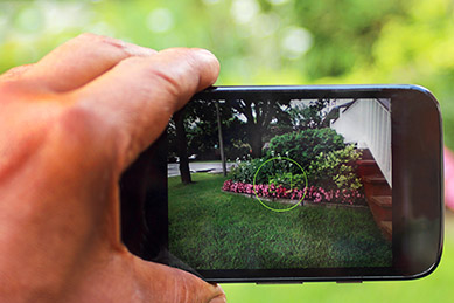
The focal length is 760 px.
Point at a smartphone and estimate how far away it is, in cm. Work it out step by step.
Pixel: (293, 186)
Opposite edges: (123, 198), (442, 172)
Apparent size = √((442 - 123)² + (198 - 172)²) = 320 px
True size ≈ 11.2 cm
Distance = focal length · true size / apparent size = 760 · 11.2 / 320 = 26.6 cm
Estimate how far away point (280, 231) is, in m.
0.268
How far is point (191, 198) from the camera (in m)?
0.265
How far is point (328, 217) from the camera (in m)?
0.270
